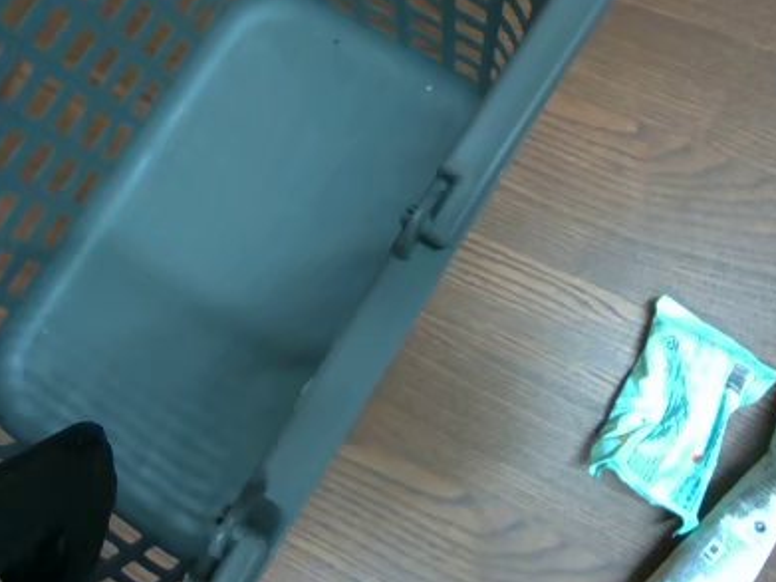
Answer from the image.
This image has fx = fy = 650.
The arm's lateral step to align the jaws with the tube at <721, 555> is 164 millimeters to the right.
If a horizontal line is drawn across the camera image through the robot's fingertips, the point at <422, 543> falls below it.
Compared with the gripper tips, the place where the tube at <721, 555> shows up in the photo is lower.
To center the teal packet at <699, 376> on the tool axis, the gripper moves 163 millimeters to the right and 186 millimeters down.
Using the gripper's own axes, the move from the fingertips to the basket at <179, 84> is 190 millimeters to the left, 37 millimeters down and 397 millimeters forward.
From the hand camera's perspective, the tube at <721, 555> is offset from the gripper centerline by 259 millimeters down.
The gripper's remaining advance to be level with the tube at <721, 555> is 181 millimeters.
